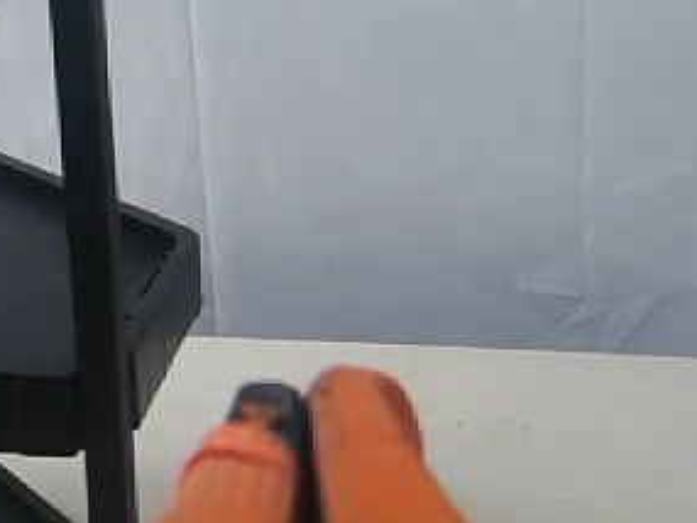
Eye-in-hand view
How far from the surface at [37, 59] is the surface at [262, 89] in cm?
approximately 15.1 centimetres
How far is the surface at [262, 89] from me, looking through this camera in cm?
approximately 72.8 centimetres
Give the 3D distance separating the surface at [324, 30] and the surface at [590, 113]. In cm, please.
approximately 16.3 centimetres
Would the surface at [250, 311] be more than 40 centimetres from the camera in this shot? Reply YES or NO.
YES
Depth to the surface at [324, 30], please. In cm, please.
approximately 70.7 centimetres
